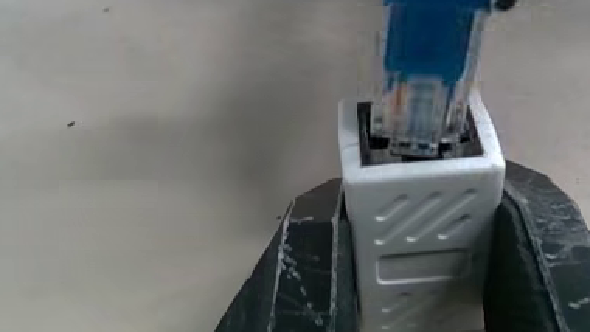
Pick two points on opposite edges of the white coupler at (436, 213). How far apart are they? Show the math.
Actual size ≈ 1.9 cm
Opposite edges: (351, 222), (495, 208)
Size in pixels = √((495 - 351)² + (222 - 208)²) = 145 px
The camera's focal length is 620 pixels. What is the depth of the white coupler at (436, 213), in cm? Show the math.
Depth = focal length × actual size / size in pixels = 620 × 1.9 / 145 = 8.1 cm
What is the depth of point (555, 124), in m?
0.117
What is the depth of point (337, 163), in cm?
11.3
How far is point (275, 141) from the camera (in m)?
0.116
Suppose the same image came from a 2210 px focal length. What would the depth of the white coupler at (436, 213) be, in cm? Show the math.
Depth = focal length × actual size / size in pixels = 2210 × 1.9 / 145 = 29.0 cm
